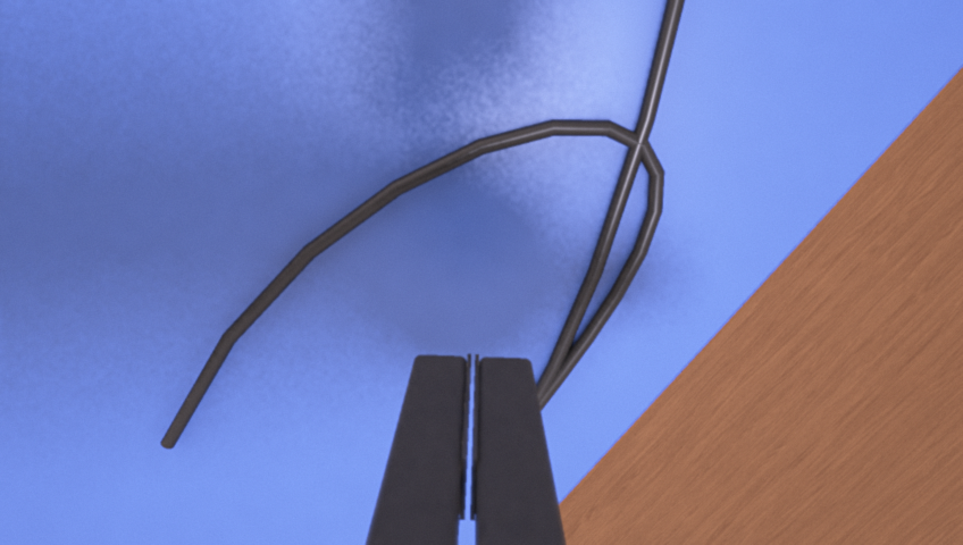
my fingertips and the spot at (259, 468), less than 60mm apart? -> No
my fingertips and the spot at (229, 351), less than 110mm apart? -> Yes
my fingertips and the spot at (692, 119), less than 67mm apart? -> No
